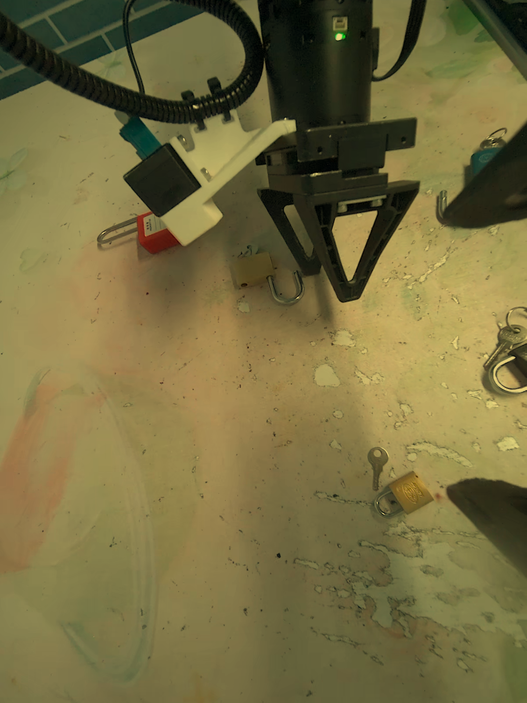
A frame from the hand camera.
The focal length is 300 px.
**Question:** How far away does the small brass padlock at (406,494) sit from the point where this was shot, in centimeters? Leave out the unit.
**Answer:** 19.1

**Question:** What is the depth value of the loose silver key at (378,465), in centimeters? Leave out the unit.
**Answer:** 20.8

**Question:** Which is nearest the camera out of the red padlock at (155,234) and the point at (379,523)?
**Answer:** point at (379,523)

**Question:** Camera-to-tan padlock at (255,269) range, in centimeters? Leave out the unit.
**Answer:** 28.4

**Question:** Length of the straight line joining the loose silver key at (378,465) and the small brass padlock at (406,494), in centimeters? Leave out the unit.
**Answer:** 2.5

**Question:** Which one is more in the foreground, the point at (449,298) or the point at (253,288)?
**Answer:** point at (449,298)

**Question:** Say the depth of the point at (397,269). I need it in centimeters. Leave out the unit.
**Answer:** 25.4

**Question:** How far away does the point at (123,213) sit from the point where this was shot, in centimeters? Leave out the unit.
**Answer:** 37.9

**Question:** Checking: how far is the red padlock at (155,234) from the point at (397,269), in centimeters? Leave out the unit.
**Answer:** 23.1

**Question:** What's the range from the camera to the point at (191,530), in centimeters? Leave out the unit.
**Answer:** 23.4

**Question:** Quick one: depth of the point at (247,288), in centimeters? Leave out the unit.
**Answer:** 29.1

